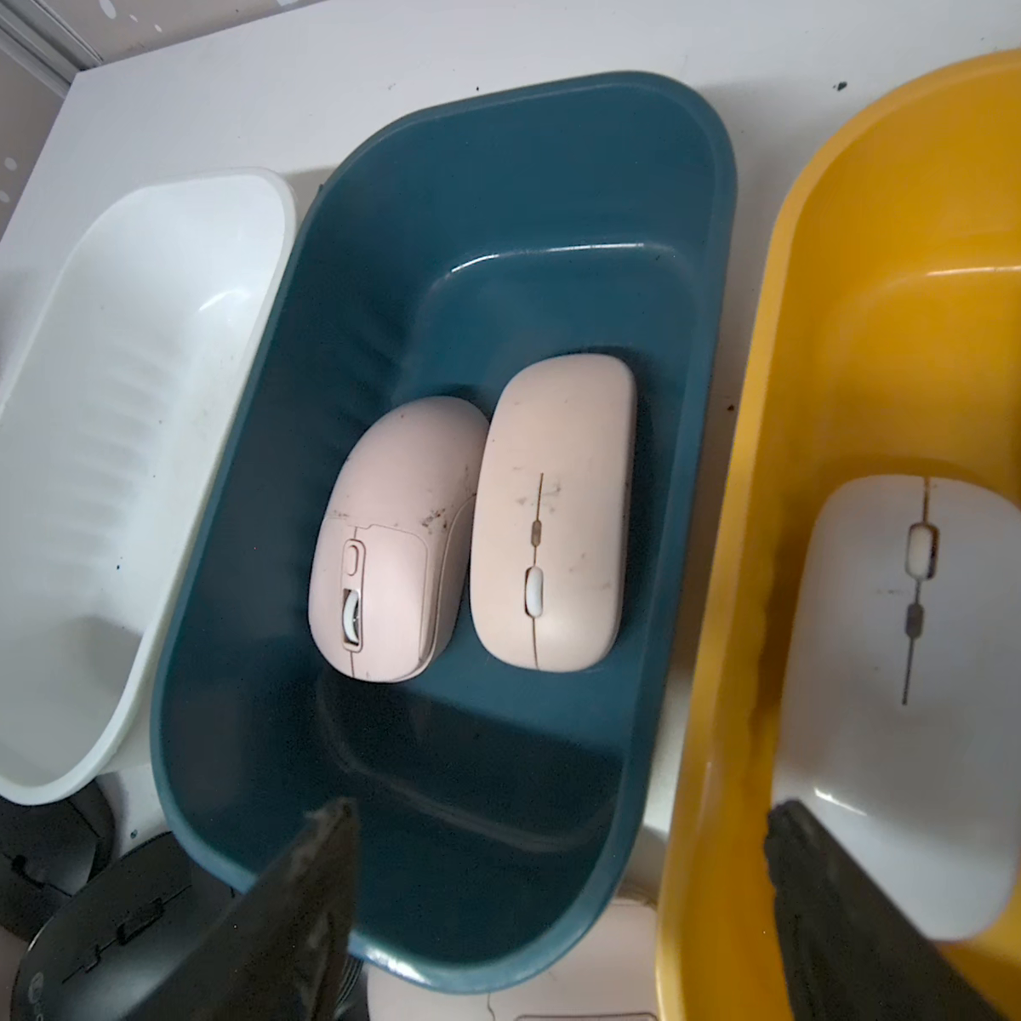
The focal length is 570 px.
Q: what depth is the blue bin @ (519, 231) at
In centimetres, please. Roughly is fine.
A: 25
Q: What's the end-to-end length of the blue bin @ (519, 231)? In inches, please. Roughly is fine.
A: 10
